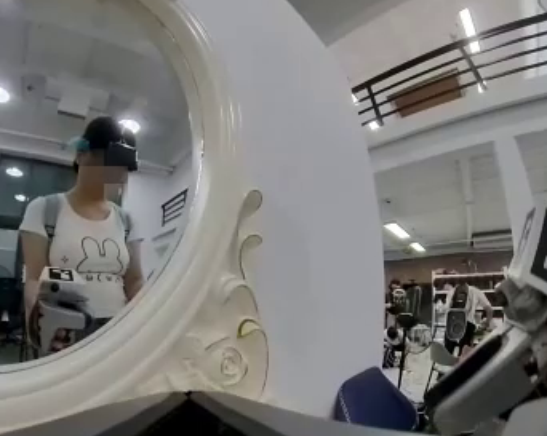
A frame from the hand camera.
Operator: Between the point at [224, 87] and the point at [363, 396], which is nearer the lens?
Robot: the point at [224, 87]
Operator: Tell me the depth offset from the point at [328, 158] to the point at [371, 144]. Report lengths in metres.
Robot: 2.258 m
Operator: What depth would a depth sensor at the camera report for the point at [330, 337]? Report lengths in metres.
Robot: 0.526 m
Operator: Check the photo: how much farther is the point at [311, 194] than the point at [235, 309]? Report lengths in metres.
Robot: 0.286 m
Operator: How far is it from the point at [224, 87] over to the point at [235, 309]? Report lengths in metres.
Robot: 0.321 m
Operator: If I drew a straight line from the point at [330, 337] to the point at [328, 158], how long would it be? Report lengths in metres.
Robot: 0.455 m
